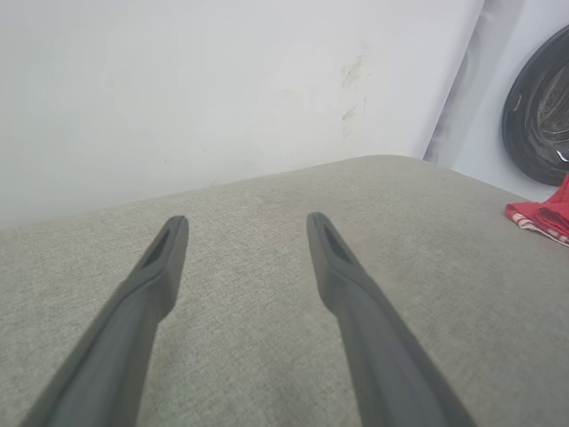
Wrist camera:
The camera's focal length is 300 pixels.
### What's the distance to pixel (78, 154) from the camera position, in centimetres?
Somewhere near 36.9 cm.

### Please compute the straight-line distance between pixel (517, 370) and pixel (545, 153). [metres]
approx 0.911 m

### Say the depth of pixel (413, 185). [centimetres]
I'd estimate 39.7 cm.

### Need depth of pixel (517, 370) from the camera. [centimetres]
16.9 cm or so.

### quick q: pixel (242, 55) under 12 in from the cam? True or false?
false

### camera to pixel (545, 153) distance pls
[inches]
Estimated at 32.6 in.

